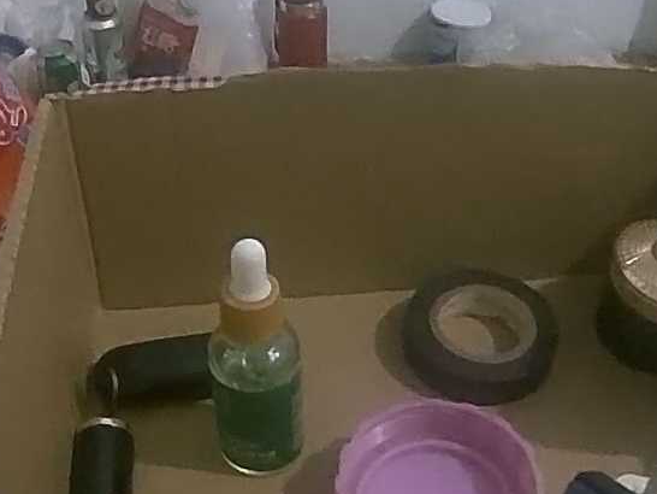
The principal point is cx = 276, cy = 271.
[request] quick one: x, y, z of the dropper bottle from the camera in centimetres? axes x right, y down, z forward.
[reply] [-0.8, 3.1, 33.0]
